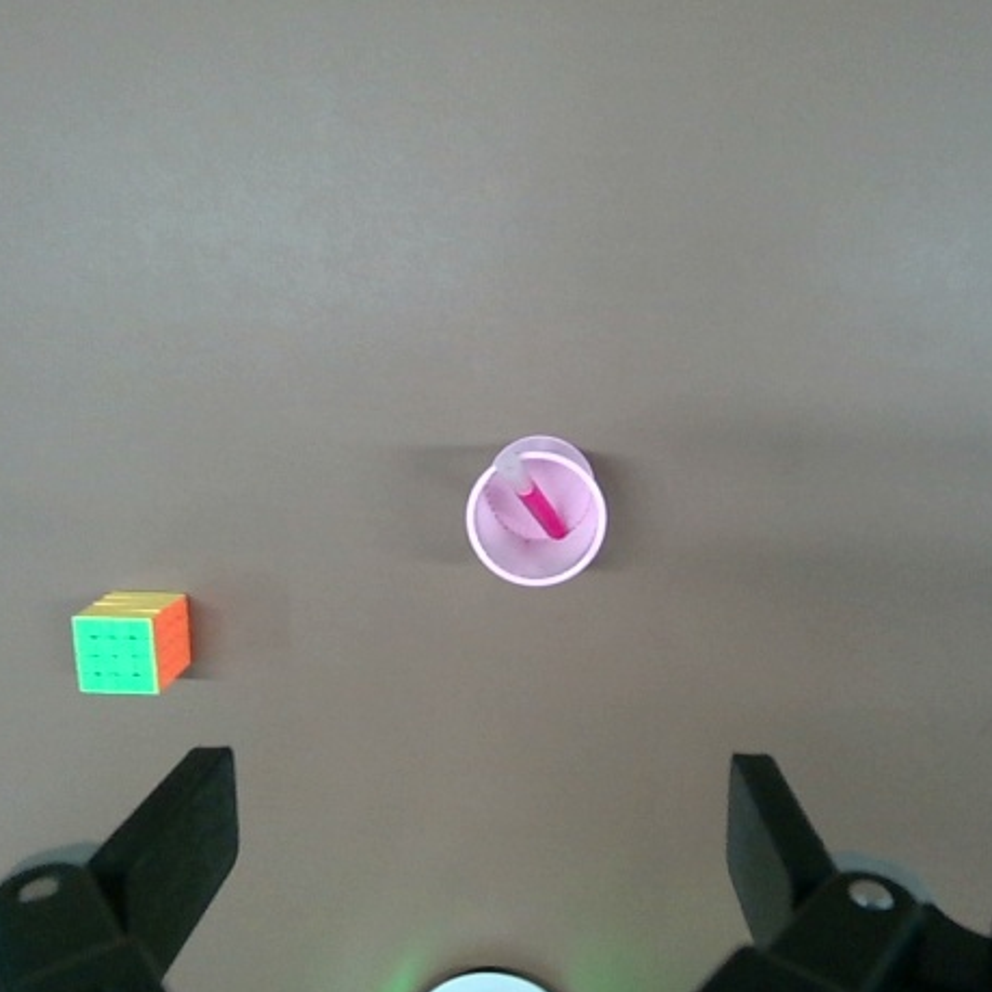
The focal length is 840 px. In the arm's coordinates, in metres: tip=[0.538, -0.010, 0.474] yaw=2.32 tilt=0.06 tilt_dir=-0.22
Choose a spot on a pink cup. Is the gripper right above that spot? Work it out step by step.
Pink cup: at (573, 558)
Spot straight below the gripper: (555, 494)
Gap right in the picture ~ 0.013 m
Gap up in the picture ~ -0.034 m
Picture right, in the arm's axes = (cos(yaw), sin(yaw)) = (cos(2.32), sin(2.32)) = (-0.681, 0.732)
Picture up, in the arm's axes = (-sin(yaw), cos(yaw)) = (-0.732, -0.681)
Move = gap right * picture right + gap up * picture up = 0.013 * (-0.681, 0.732) + (-0.034) * (-0.732, -0.681) = (0.016, 0.033) m
New position = tip + move = (0.538, -0.010) + (0.016, 0.033) = (0.554, 0.023) m
Length of the move = sqrt(0.016**2 + 0.033**2) = 0.037 m
Lined up (within 0.02 m)? 0.037 >= 0.02, so no
